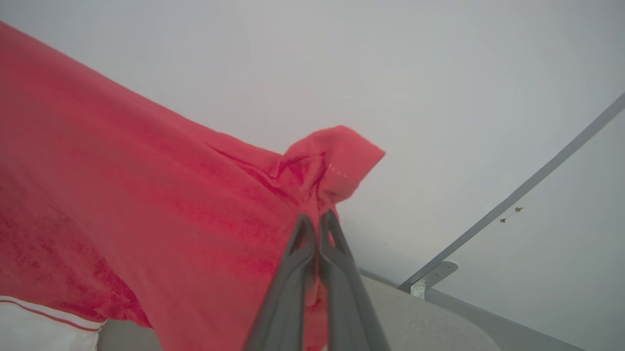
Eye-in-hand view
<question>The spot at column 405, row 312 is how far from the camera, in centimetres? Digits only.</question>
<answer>38.2</answer>
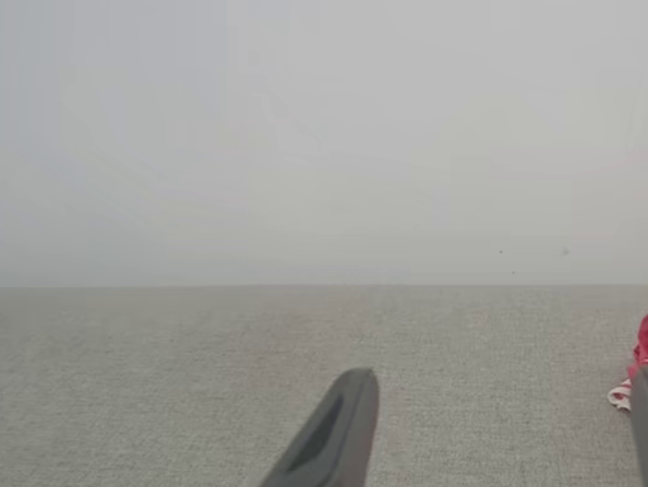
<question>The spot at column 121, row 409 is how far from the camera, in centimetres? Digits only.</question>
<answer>36.3</answer>
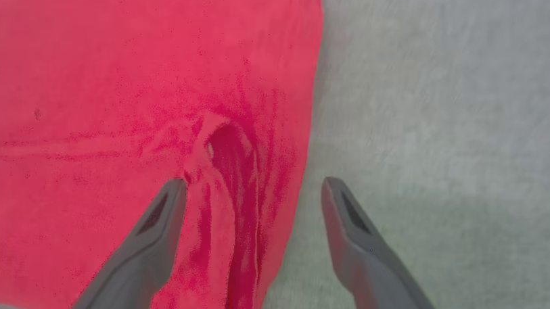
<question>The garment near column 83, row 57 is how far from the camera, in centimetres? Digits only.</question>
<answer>18.8</answer>
